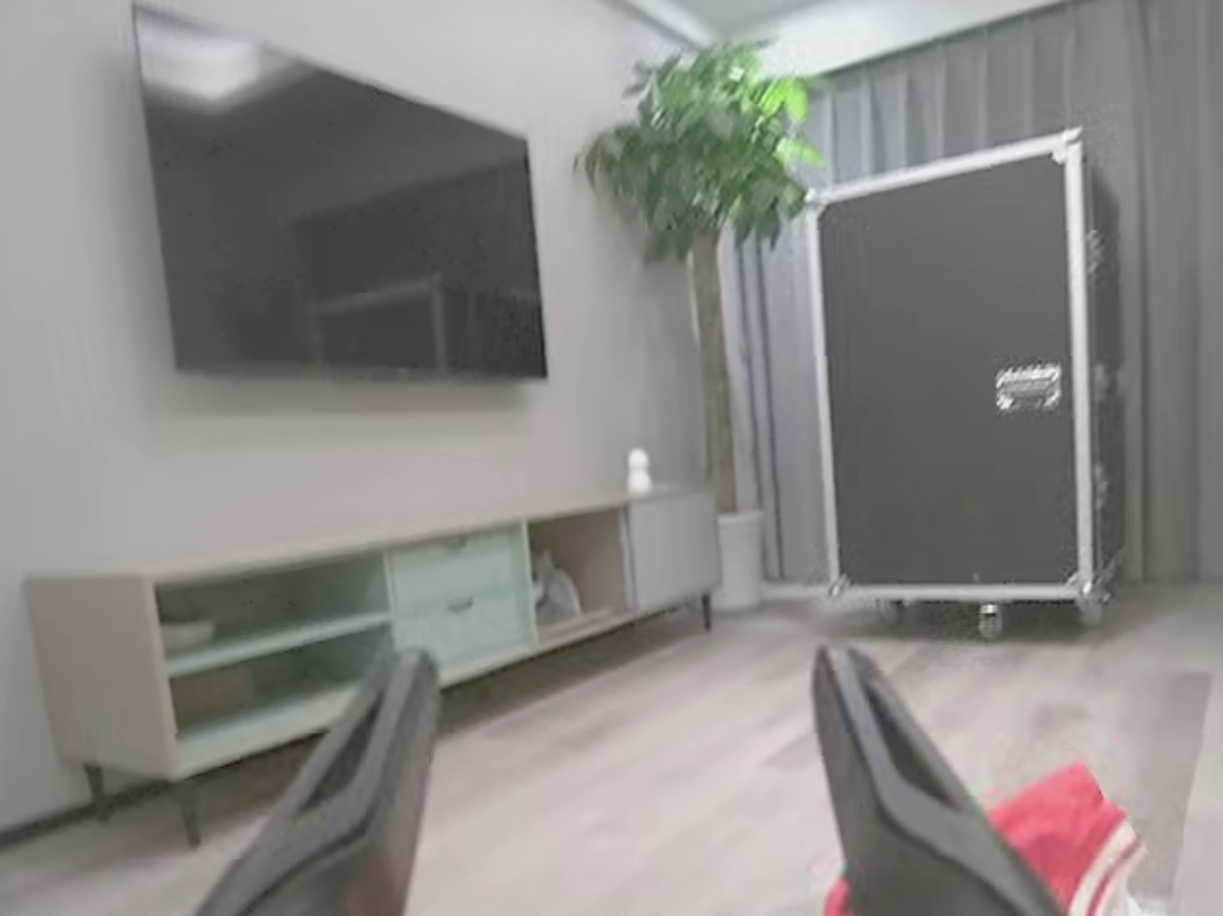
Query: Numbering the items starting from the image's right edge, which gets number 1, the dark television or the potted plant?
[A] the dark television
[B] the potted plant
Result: B
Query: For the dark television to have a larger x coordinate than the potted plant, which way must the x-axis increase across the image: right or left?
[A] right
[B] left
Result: B
